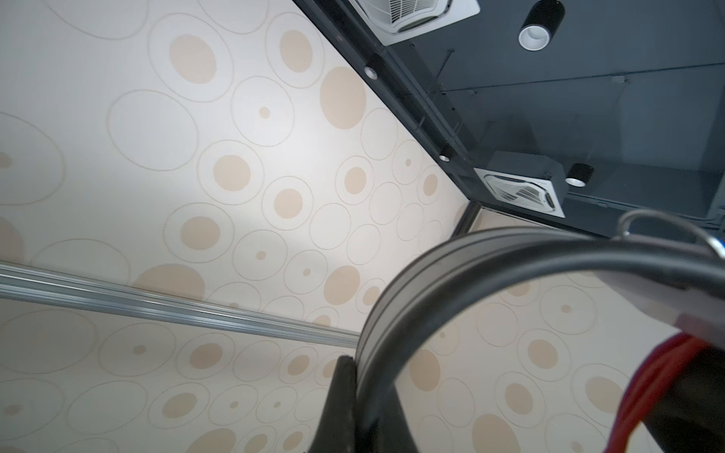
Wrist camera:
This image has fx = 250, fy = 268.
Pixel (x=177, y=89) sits 37 cm from the camera.
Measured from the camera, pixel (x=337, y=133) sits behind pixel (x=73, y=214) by 17 cm.
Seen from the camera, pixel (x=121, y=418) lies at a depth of 46 cm.
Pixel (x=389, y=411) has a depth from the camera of 7 cm.
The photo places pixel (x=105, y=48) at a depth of 32 cm.
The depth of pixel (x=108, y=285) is 38 cm.
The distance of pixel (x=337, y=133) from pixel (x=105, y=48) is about 34 cm.
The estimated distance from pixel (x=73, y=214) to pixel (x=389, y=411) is 50 cm.
